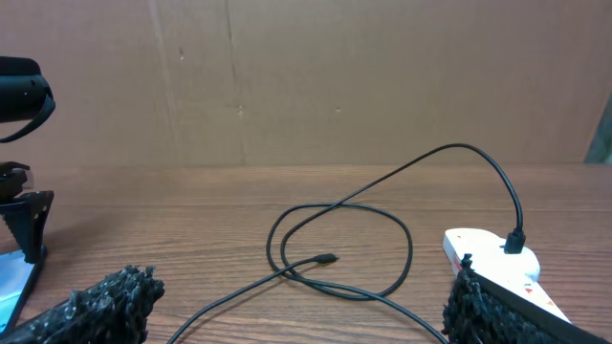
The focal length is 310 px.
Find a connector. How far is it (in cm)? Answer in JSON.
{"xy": [514, 242], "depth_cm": 28.2}
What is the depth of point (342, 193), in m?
0.53
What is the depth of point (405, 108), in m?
0.58
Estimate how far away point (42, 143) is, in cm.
68.5
